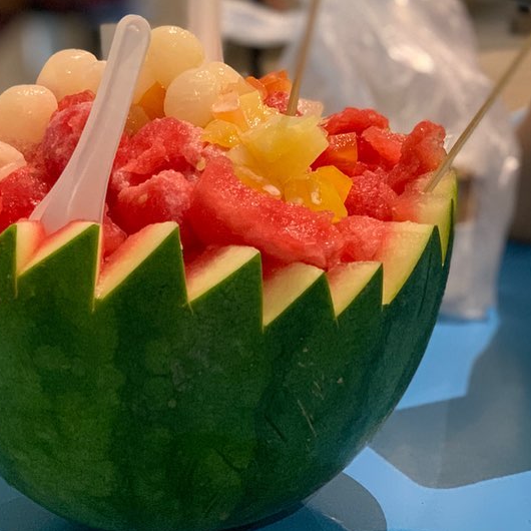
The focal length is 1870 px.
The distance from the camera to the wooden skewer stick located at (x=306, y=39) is 67 cm.
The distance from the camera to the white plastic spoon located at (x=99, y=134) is 63 cm.
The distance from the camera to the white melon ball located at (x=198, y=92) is 66 cm.
